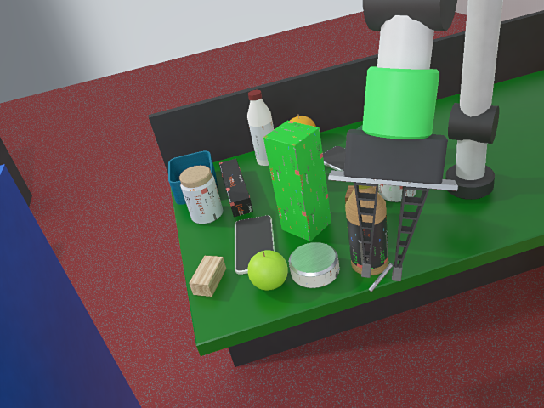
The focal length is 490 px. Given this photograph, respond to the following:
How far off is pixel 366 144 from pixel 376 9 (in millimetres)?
132

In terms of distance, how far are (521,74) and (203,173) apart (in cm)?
107.5

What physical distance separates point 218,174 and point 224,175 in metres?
0.088

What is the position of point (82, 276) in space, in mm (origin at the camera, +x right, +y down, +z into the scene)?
(-948, 364, 2473)

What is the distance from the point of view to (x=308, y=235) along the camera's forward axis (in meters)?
0.925

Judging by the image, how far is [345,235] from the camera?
92.9 centimetres

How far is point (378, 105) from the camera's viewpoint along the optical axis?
0.491 meters

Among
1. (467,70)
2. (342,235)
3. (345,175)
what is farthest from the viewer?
(342,235)

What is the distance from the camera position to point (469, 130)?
34.58 inches

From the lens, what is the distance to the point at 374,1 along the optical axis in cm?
47.1

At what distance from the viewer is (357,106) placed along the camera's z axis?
141.0 cm

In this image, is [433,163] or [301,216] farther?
[301,216]

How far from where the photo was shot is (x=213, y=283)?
2.824 feet

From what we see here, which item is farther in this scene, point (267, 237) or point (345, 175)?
point (267, 237)

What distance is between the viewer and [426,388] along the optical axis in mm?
1668

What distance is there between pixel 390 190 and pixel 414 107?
50.3 centimetres

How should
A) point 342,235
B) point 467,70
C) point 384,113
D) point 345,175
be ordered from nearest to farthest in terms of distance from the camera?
point 384,113 < point 345,175 < point 467,70 < point 342,235

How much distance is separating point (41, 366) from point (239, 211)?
516 millimetres

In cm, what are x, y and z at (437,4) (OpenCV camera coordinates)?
(14.9, -17.9, 44.3)

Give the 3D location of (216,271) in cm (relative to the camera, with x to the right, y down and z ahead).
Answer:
(-9.8, 11.9, 86.9)

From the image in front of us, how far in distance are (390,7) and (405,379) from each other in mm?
1516

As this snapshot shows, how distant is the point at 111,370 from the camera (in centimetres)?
147.7

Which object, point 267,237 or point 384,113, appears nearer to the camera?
point 384,113
